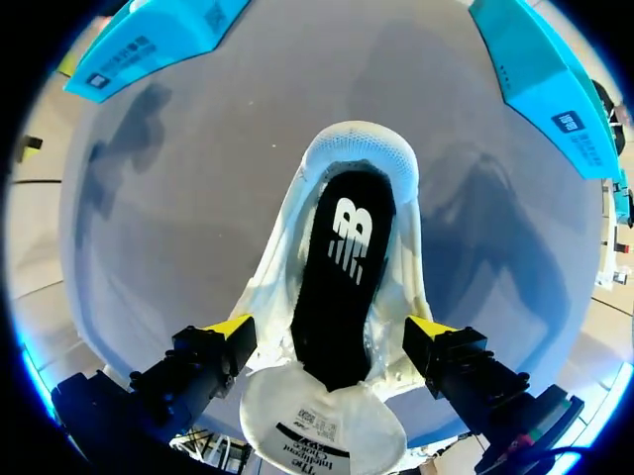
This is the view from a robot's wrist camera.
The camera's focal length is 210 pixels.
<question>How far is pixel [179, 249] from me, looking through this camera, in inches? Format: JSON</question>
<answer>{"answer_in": 7.3}</answer>
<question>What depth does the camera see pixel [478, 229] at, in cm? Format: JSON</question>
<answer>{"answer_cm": 18.8}</answer>
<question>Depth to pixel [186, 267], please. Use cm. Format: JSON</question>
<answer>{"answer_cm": 18.9}</answer>
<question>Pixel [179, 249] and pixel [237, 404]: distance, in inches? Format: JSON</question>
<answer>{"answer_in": 9.2}</answer>
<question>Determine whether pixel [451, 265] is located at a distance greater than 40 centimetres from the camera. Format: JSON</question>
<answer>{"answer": false}</answer>
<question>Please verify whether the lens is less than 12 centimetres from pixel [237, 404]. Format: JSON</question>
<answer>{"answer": false}</answer>
